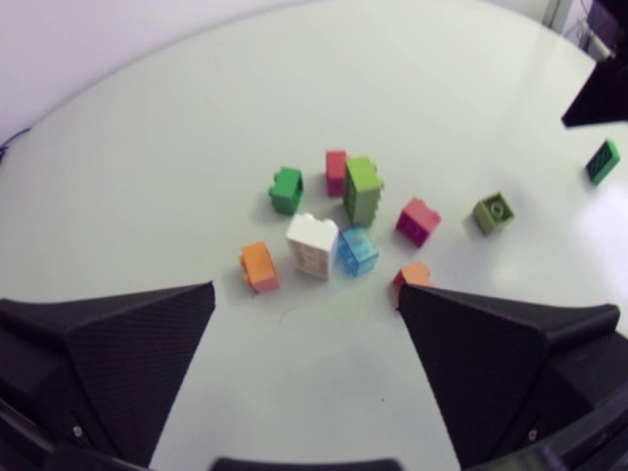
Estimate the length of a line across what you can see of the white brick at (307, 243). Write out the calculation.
Real size ~ 3.4 cm
Edge pixels: (285, 237), (334, 252)
Size in pixels = sqrt((334 - 285)**2 + (252 - 237)**2) = 51 px
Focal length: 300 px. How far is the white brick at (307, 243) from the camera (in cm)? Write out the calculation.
Depth = focal length * real size / size in pixels = 300 * 3.4 / 51 = 20.0 cm
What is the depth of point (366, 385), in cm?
20.0
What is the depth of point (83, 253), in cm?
27.5
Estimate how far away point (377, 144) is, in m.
0.314
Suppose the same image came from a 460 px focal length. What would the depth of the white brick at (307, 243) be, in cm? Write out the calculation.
Depth = focal length * real size / size in pixels = 460 * 3.4 / 51 = 30.7 cm
